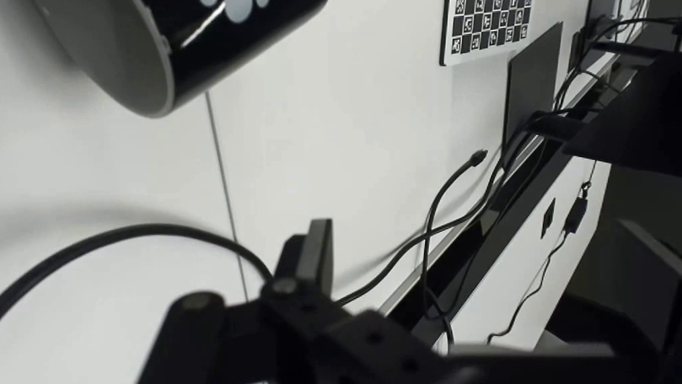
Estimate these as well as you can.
> What is the direct line distance between point <106, 251> and point <544, 130>?
a: 66.5 centimeters
b: 40.6 centimeters
a
> What's the distance to point <544, 130> from the camera position?
a: 20.6 centimeters
b: 75.3 centimeters
c: 10.8 centimeters
d: 39.4 centimeters
b
> Give me the depth of point <541, 18>.
a: 241.2 centimeters
b: 73.3 centimeters
c: 132.9 centimeters
d: 437.6 centimeters
b
> depth of point <335, 336>
a: 9.3 centimeters
b: 4.8 centimeters
a
> What's the z-distance of point <200, 241> from the camera?
a: 60.5 centimeters
b: 32.3 centimeters
b
> Depth of point <106, 251> from the viewer?
a: 51.6 centimeters
b: 27.4 centimeters
b
> Let me know the depth of point <285, 207>.
a: 26.7 centimeters
b: 38.2 centimeters
b
> what is distance of point <101, 125> to the camera
a: 17.9 centimeters
b: 12.7 centimeters
c: 25.2 centimeters
c
